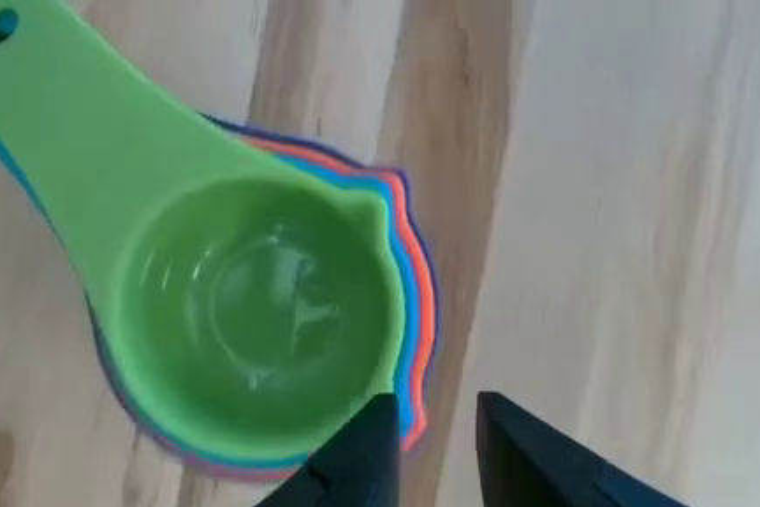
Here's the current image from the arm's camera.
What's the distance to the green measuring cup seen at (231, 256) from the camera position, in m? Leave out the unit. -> 0.141
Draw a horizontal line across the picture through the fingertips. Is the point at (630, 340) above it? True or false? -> True
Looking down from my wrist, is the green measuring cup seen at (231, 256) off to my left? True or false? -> True
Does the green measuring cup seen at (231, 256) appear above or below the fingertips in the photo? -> Above
